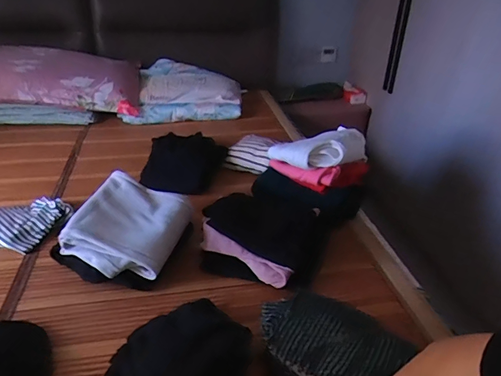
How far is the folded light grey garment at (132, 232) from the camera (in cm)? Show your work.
Endpoints: (80, 206), (172, 252)
Real span ≈ 23.7 cm
Apparent span = √((172 - 80)² + (252 - 206)²) = 103 px
Focal length ≈ 390 px
Distance from the camera = focal length · real span / apparent span = 390 · 23.7 / 103 = 89.7 cm
